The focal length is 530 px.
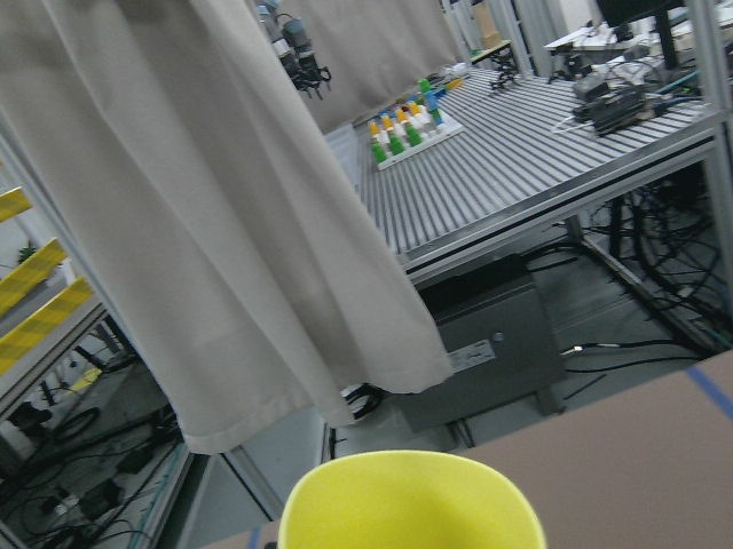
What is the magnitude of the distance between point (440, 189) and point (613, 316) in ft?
2.769

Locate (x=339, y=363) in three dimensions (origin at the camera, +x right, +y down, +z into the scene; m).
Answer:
(-0.057, 0.184, 1.130)

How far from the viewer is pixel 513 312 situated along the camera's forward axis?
1.330m

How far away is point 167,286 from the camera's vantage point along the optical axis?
1.058 meters

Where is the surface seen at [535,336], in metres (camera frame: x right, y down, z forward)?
(0.432, 0.154, 1.360)

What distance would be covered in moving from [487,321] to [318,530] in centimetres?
122.5

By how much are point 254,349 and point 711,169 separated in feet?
3.026

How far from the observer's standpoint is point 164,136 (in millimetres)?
875

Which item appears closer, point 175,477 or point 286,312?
point 286,312

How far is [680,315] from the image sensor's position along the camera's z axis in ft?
5.116

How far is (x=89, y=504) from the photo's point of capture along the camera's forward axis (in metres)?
2.096

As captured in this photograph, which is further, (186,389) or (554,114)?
(554,114)

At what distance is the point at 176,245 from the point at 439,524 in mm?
975

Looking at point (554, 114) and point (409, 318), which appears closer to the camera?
point (409, 318)

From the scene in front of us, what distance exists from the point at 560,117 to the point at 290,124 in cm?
79.2

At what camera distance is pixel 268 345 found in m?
1.107

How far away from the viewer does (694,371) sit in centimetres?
42.0

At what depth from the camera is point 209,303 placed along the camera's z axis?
1.078 metres

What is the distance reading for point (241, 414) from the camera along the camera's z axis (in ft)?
3.778

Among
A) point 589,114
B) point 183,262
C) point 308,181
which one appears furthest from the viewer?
point 589,114

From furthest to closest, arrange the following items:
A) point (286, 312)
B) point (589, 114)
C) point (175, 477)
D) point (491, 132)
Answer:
point (175, 477)
point (491, 132)
point (589, 114)
point (286, 312)

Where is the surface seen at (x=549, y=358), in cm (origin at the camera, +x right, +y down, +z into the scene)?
(47.8, 21.5, 139.1)

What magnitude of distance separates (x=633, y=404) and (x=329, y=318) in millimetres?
720
